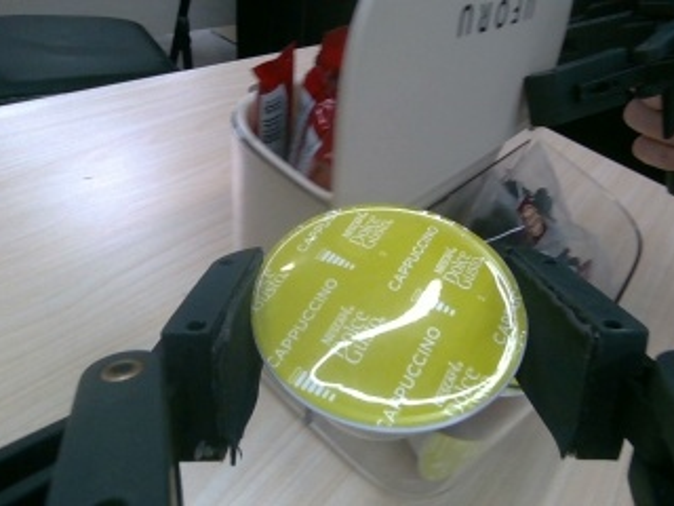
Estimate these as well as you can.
Q1. Find a yellow cappuccino capsule. Give the pixel, then the depth in inches.
A1. column 388, row 317, 3.1 in

Q2. What's the z-distance of point column 420, row 28 from the camera?
A2. 5.1 in

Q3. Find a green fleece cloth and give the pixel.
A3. Can't see any green fleece cloth

